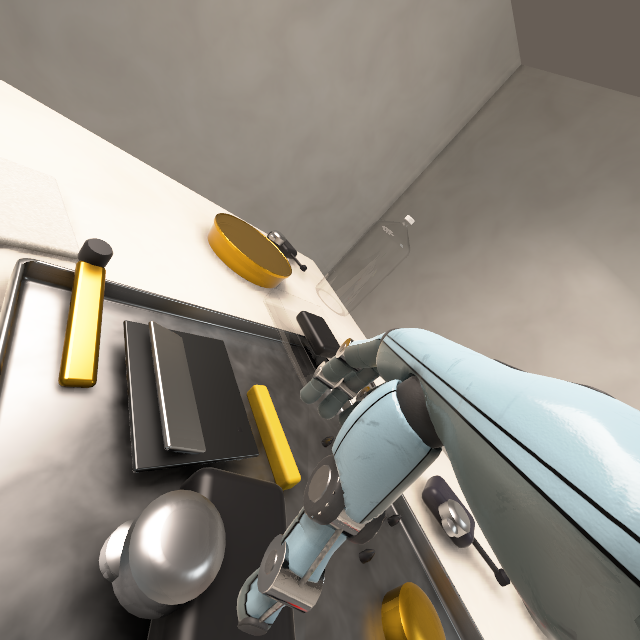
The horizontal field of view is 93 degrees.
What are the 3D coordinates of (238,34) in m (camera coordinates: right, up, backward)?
(-0.422, 1.479, -1.578)

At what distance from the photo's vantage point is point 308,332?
713mm

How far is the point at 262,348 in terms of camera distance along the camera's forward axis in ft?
2.068

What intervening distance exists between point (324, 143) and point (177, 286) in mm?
2010

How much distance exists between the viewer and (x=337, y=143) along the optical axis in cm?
221.6

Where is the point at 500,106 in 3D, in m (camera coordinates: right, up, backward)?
(1.431, 1.693, -2.415)

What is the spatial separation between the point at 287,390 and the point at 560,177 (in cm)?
246.3

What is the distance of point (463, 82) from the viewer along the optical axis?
2.292 m

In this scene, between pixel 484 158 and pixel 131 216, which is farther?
pixel 484 158

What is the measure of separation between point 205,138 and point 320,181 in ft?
2.878

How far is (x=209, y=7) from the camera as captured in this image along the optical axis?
1466mm

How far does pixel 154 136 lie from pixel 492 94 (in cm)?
257.9

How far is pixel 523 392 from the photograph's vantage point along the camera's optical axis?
0.067m

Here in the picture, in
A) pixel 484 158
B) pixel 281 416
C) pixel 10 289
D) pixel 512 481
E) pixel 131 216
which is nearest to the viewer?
pixel 512 481

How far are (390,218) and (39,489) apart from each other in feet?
9.661

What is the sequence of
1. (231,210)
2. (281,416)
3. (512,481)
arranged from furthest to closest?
(231,210) > (281,416) > (512,481)

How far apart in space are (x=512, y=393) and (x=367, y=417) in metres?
0.049

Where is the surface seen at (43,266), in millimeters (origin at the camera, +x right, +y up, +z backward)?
(-343, 66, -378)

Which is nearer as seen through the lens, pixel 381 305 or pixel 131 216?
pixel 131 216

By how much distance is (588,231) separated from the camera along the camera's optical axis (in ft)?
6.140

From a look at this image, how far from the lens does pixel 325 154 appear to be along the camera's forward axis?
2237mm

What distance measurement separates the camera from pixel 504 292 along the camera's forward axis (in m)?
2.088

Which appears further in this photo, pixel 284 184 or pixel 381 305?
pixel 381 305
